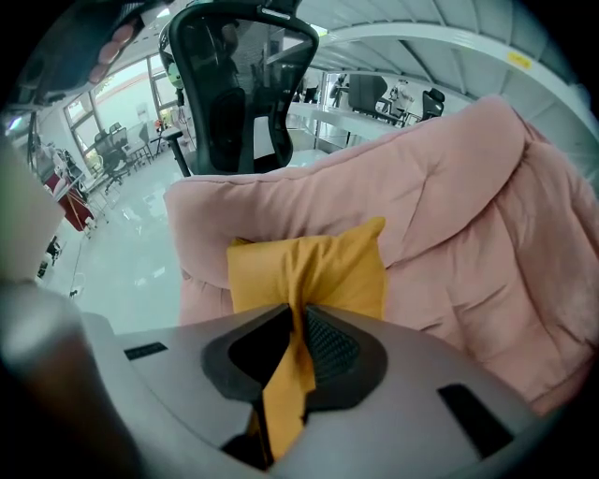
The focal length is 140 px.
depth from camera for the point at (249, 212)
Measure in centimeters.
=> 16.8 centimeters
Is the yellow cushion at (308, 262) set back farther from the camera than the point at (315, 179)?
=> no
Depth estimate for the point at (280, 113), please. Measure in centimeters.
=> 49.4 centimeters
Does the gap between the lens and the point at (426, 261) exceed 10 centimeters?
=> yes
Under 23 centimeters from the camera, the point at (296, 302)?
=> yes
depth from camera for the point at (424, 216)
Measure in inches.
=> 7.0 inches
